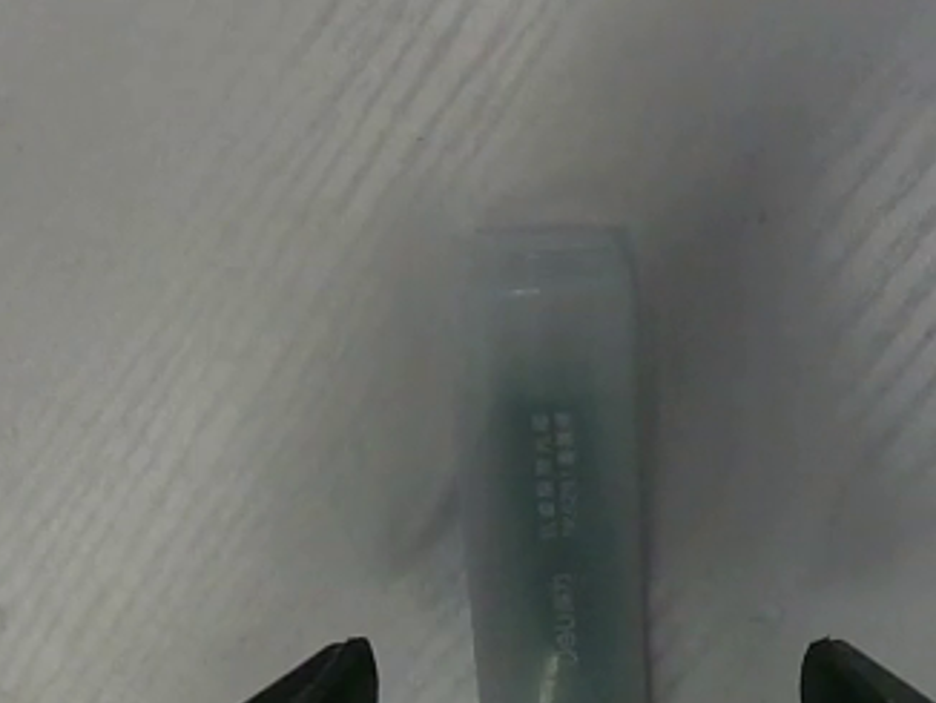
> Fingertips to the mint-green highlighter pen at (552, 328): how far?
39 mm
